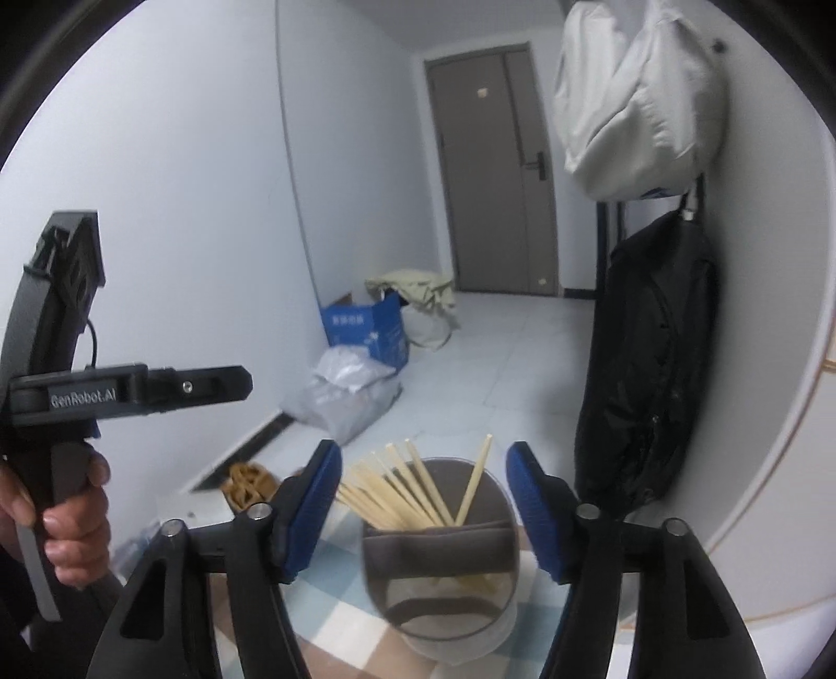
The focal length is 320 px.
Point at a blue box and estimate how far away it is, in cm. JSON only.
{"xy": [375, 326], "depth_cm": 134.9}
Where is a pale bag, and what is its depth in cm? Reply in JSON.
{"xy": [640, 135], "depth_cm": 17.3}
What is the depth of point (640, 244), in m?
0.33
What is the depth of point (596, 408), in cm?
39.4
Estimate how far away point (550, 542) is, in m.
0.07
